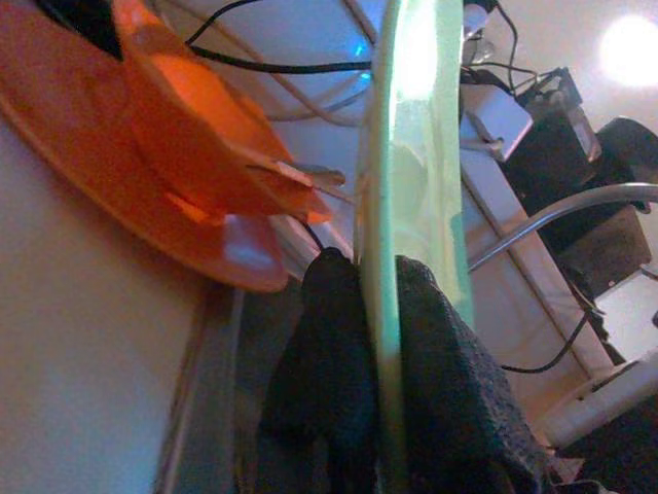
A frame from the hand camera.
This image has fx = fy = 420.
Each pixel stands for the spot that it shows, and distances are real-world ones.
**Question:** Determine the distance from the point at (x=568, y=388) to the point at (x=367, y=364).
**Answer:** Approx. 706 millimeters

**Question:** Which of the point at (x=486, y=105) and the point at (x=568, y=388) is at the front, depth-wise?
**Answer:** The point at (x=486, y=105)

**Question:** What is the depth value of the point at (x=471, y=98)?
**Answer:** Approx. 439 millimeters

